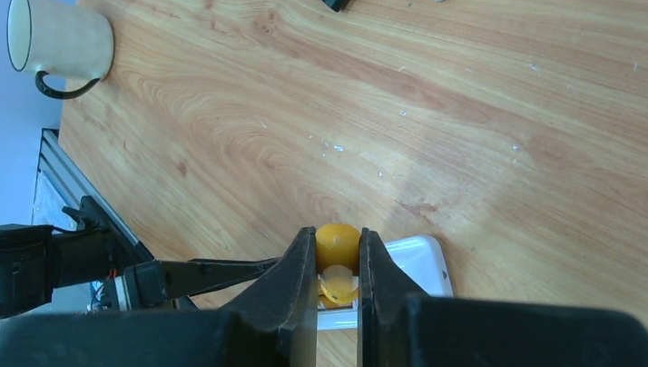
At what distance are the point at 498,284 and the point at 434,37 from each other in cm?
14.3

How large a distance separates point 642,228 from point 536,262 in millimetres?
47

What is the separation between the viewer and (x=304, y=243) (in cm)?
12.6

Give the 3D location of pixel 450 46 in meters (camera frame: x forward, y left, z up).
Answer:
(0.219, -0.072, 0.077)

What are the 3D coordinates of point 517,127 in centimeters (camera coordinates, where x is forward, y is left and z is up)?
(19.7, -10.0, 2.9)

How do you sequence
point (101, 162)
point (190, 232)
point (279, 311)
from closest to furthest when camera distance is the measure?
point (279, 311) → point (190, 232) → point (101, 162)

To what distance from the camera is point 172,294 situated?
0.203 meters

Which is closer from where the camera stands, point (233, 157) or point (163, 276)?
point (163, 276)

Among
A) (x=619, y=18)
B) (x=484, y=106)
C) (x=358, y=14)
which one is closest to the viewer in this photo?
(x=619, y=18)

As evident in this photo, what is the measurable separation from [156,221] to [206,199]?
0.099 metres

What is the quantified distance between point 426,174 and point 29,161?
71.2 centimetres

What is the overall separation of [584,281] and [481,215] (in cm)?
5.7

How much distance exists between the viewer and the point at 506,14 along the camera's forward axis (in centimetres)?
20.0

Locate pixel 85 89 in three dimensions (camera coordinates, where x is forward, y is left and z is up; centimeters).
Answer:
(47.6, 28.6, 11.2)

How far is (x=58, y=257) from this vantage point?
42.8cm

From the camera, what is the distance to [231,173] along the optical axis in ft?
1.139

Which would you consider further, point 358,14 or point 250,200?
point 250,200

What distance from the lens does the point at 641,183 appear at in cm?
16.5

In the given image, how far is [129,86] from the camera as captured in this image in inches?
18.39

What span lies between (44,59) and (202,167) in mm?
234

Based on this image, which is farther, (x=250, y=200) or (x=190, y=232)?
(x=190, y=232)

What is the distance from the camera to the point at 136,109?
45.7cm

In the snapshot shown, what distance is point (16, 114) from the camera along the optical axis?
0.626 metres
